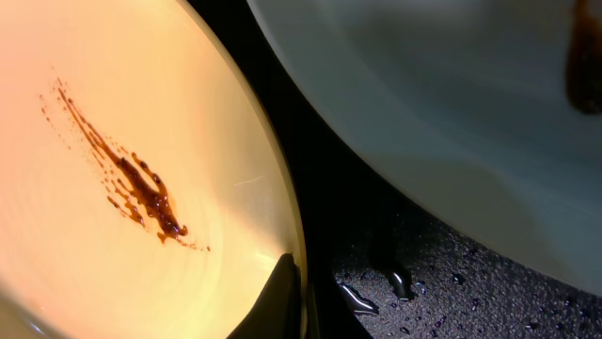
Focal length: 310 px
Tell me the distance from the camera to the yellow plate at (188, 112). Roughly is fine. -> 91 millimetres
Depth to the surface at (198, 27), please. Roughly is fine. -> 79 millimetres
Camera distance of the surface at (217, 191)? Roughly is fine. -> 96 millimetres
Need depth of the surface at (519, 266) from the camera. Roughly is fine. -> 79 millimetres
